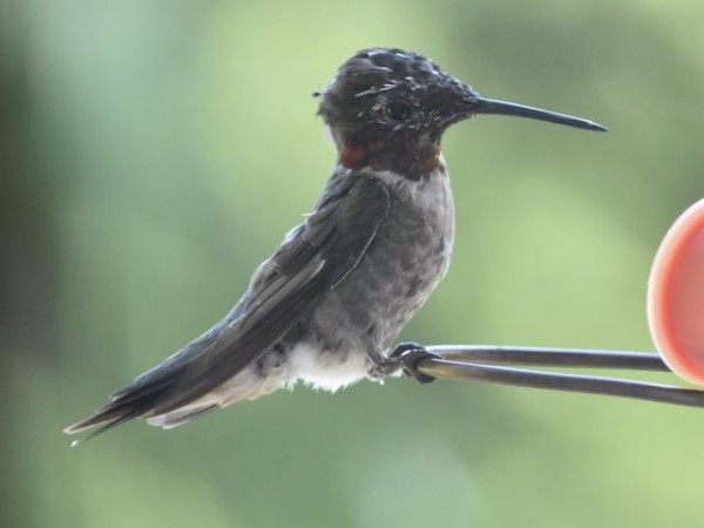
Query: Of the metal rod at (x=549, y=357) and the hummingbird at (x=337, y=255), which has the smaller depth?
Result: the metal rod
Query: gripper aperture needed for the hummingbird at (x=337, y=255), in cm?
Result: 3 centimeters
